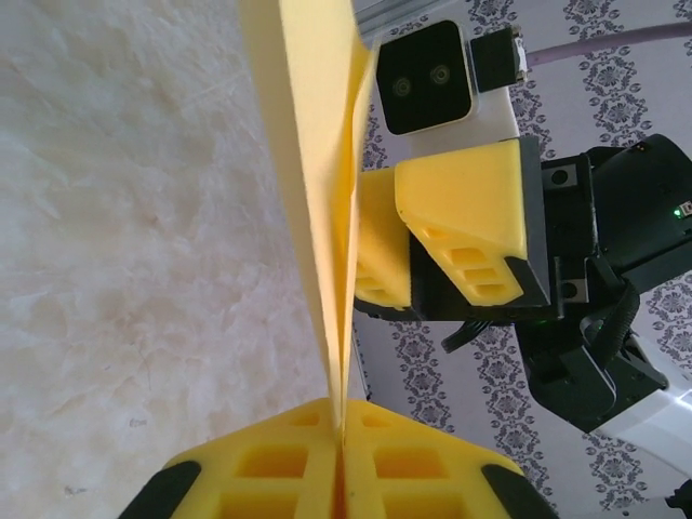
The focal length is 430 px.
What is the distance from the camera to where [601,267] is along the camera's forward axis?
0.677 feet

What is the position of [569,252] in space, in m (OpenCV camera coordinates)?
(0.083, -0.004, 0.153)

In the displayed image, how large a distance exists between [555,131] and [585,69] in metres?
0.105

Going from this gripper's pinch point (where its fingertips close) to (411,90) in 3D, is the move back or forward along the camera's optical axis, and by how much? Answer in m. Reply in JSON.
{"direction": "forward", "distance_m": 0.080}

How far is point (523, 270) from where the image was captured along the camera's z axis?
117 mm

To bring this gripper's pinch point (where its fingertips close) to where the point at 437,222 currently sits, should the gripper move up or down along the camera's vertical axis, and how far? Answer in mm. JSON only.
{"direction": "up", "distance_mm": 44}

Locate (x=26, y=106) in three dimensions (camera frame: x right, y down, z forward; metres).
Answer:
(-0.195, -0.098, 0.262)

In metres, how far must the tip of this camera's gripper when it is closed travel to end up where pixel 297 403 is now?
0.409

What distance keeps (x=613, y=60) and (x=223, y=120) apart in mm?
603

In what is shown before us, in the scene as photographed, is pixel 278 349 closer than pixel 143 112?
No

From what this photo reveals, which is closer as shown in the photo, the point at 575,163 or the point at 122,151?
the point at 575,163

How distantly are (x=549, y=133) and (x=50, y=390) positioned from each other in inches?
28.45

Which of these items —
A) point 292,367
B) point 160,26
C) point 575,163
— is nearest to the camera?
point 575,163

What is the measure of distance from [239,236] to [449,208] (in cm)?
37.5

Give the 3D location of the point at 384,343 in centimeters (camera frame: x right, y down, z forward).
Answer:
(8.3, 14.6, 77.6)

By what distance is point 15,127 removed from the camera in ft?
0.831

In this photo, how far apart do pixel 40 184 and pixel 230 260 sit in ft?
0.626

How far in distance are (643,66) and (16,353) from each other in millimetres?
837

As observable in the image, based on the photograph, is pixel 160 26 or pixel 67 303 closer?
pixel 67 303

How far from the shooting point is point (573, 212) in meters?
0.150

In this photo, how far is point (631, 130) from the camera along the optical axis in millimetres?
646

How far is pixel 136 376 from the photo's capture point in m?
0.291

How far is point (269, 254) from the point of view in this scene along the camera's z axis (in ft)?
1.650

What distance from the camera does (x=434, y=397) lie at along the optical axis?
29.59 inches

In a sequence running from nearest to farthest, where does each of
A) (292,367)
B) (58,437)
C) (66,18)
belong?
(58,437)
(66,18)
(292,367)

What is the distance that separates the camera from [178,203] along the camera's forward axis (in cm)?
37.6

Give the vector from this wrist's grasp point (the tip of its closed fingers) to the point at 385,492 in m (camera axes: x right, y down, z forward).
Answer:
(0.005, -0.003, -0.036)
